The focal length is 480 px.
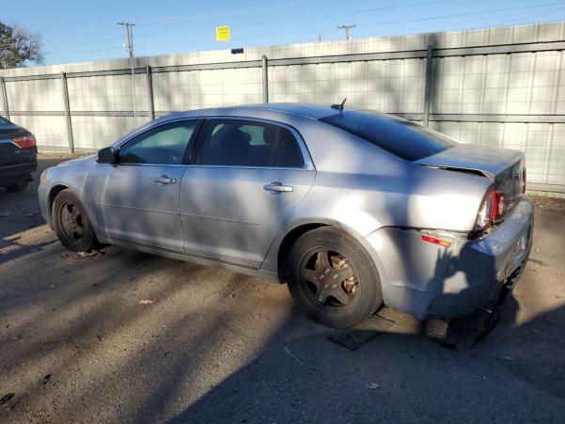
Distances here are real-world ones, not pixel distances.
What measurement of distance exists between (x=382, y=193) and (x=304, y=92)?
6.57 m

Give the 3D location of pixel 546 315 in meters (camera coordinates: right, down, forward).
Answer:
(2.02, 0.79, 3.63)

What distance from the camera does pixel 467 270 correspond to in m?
2.85

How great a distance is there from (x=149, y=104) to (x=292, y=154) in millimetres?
8901

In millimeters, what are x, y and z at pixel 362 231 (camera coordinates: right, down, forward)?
(520, 128, 3097)

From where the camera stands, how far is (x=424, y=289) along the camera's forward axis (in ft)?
9.77

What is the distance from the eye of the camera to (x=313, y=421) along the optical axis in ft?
8.17

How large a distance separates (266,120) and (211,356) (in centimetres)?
180

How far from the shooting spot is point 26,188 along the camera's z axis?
895 centimetres

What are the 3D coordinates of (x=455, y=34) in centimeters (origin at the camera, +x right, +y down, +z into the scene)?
(279, -287, 765)

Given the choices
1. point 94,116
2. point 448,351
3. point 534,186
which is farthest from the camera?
point 94,116

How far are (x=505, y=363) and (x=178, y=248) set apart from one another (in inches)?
105

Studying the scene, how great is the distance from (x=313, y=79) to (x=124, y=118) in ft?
18.2

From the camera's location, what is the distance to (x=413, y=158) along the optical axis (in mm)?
3235

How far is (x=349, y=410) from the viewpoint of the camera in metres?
2.58

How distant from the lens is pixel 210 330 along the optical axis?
11.5ft

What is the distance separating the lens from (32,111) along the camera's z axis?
568 inches

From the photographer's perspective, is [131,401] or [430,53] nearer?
[131,401]

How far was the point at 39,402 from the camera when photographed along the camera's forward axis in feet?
8.89

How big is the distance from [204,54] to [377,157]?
8168mm

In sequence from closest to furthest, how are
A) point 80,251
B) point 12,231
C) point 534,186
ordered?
point 80,251 < point 12,231 < point 534,186

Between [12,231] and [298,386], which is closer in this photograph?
[298,386]

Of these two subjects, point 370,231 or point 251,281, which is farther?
point 251,281
